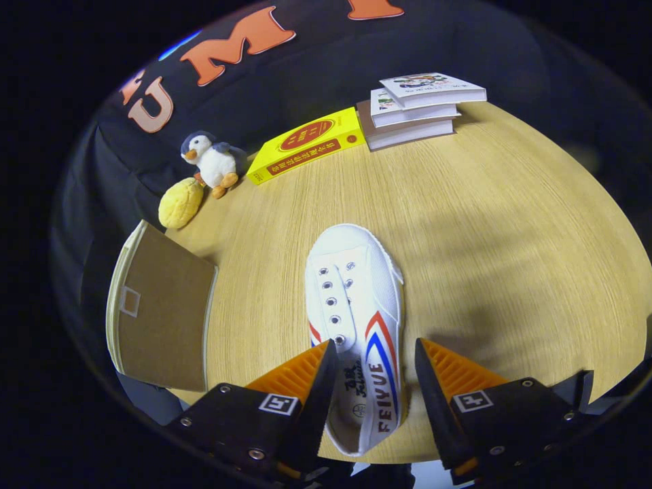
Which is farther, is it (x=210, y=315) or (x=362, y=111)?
(x=362, y=111)

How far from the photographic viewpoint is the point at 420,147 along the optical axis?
31.6 cm

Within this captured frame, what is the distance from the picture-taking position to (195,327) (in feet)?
0.945

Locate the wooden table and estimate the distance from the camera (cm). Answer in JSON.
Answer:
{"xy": [509, 238], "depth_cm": 17.1}

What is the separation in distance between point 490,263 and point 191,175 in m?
1.164

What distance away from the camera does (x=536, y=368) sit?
89 mm

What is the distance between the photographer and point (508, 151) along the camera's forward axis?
0.230 metres

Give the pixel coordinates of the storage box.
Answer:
[159,312]

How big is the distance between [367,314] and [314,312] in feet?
0.151

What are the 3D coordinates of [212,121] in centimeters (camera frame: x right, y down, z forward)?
(-45.1, -50.9, 61.4)

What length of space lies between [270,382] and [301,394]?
19mm

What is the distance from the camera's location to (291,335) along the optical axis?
0.755ft

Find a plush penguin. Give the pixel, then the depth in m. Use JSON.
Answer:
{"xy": [214, 162], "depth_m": 0.490}

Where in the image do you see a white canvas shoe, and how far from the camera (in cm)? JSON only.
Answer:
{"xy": [352, 284], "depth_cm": 17.2}

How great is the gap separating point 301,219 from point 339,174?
4.36 inches

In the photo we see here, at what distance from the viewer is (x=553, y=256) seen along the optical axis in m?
0.132

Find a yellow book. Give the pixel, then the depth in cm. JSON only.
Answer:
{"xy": [308, 144], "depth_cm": 40.2}

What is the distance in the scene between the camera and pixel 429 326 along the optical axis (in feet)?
0.549

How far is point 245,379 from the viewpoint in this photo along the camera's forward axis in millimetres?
223

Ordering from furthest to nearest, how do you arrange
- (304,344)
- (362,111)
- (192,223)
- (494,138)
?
(192,223) → (362,111) → (494,138) → (304,344)

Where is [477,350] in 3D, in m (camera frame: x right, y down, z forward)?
(0.120, 0.102, 0.132)

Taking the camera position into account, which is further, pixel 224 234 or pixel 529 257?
pixel 224 234
